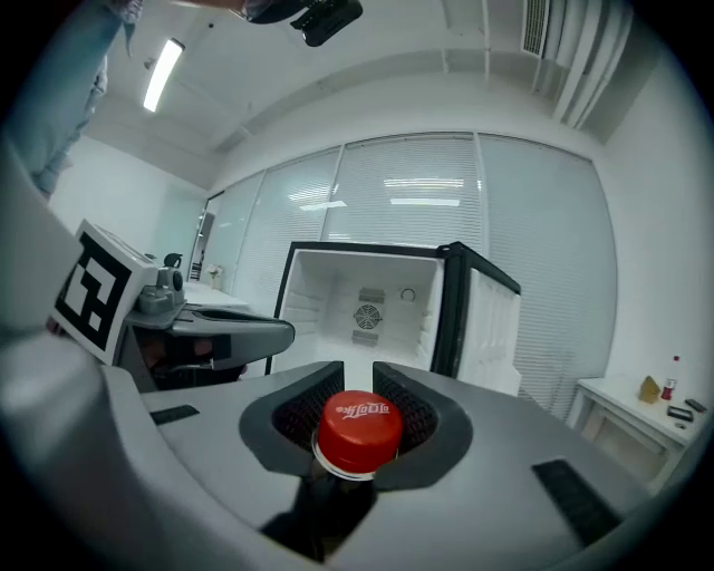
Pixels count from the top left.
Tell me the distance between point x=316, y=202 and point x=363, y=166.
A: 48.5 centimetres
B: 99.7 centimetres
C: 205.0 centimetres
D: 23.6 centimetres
A: 48.5 centimetres

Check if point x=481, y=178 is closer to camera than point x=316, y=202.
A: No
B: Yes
B: Yes

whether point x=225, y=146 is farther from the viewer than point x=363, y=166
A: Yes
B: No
A: Yes

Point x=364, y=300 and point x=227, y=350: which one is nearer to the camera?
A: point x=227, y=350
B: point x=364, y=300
A: point x=227, y=350

